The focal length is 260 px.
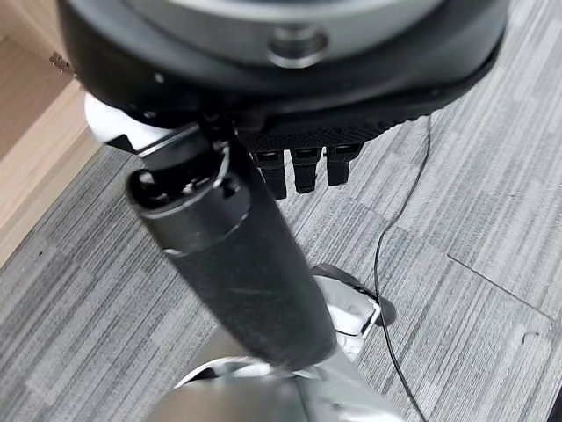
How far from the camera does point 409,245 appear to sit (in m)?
0.58

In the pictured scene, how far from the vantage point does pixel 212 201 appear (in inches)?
2.42

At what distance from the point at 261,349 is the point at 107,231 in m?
0.62

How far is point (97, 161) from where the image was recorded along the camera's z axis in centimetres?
62.0

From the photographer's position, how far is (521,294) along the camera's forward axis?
564 mm

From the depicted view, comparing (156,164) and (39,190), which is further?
(39,190)

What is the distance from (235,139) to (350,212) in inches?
22.00

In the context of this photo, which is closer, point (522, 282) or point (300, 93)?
point (300, 93)

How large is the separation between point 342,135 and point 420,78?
0.079 feet

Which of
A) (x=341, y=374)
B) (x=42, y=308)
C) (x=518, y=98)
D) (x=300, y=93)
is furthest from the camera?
(x=518, y=98)

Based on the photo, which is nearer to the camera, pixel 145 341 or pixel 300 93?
pixel 300 93

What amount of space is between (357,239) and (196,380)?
0.49m

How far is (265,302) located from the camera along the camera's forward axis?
0.270 feet

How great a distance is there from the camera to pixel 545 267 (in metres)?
0.57

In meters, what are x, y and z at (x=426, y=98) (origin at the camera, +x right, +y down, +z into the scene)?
(0.031, -0.025, 0.056)

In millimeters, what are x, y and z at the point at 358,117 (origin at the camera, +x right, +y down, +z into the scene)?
(18, -23, 61)

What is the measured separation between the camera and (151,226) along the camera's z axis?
0.06 meters

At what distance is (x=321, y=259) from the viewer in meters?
0.58

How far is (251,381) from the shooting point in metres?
0.14

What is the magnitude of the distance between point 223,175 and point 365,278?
1.849ft

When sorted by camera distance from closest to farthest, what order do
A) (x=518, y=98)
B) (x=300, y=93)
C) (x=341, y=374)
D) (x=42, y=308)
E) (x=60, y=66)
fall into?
(x=300, y=93) → (x=341, y=374) → (x=60, y=66) → (x=42, y=308) → (x=518, y=98)

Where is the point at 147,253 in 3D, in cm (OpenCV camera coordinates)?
(-28.6, 7.5, 58.4)

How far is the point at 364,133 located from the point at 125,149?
60 mm
